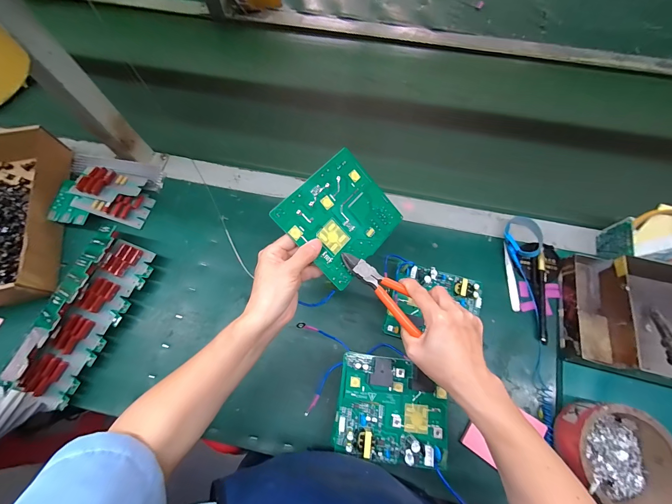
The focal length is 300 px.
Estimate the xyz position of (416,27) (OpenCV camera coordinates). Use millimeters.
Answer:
(186, -521, 694)

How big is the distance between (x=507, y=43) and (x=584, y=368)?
2.237 ft

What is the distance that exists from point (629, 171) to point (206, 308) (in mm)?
821

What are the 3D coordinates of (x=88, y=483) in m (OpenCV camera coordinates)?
(-0.168, 0.158, 0.203)

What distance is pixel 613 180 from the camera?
0.588 meters

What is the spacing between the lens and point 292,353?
1.522 ft

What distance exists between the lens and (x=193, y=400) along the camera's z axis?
0.280 metres

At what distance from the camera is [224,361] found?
0.932ft

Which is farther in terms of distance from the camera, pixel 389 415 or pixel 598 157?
pixel 598 157

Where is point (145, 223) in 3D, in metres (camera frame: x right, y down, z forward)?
(-0.339, -0.050, 0.534)

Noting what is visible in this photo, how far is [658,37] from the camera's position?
26.00 inches

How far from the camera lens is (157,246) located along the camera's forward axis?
0.520 meters

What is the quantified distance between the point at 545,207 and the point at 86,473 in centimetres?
77.4

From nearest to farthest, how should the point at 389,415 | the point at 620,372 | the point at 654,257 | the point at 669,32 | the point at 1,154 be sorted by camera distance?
the point at 389,415 → the point at 620,372 → the point at 654,257 → the point at 1,154 → the point at 669,32

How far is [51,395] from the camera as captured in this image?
411 mm

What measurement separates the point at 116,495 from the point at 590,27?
1.106 m

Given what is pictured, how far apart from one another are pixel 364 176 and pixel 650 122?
29.89 inches

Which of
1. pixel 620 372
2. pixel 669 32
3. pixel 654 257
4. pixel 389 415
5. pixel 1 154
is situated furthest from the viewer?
pixel 669 32

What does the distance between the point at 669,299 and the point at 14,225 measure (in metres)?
1.081

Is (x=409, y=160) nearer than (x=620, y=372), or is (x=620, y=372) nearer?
(x=620, y=372)

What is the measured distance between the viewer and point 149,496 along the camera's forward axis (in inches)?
9.36

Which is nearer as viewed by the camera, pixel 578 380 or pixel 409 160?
pixel 578 380

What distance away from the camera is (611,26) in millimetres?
684
